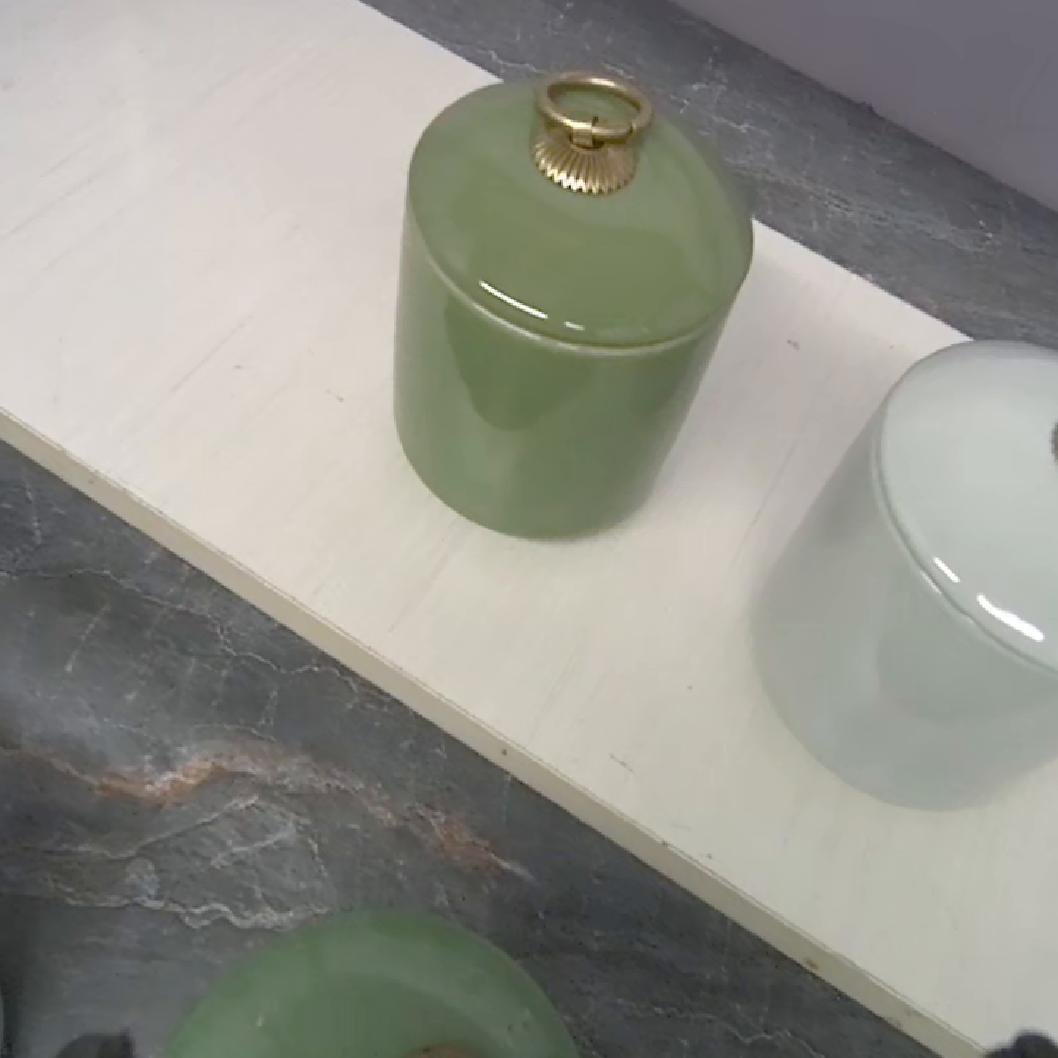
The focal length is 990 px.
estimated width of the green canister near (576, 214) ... 6.8 centimeters
